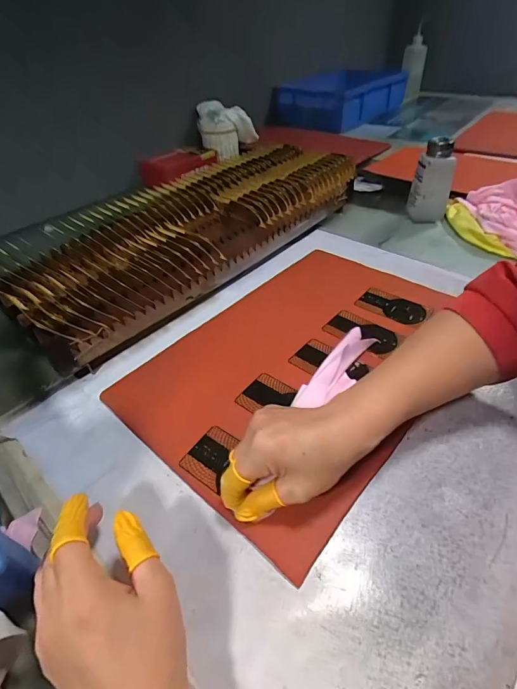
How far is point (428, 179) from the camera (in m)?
0.576
